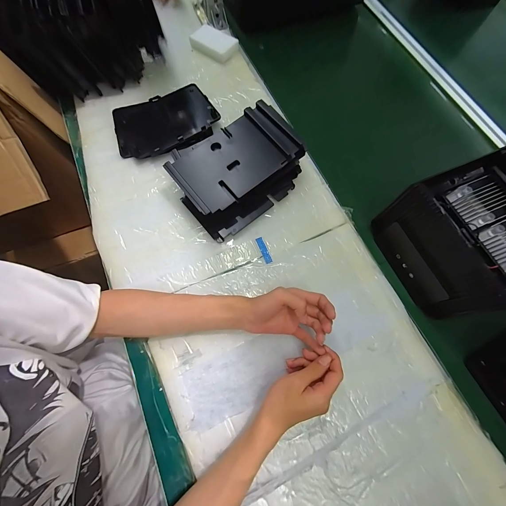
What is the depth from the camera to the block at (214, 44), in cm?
58.8
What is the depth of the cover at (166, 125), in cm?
51.2
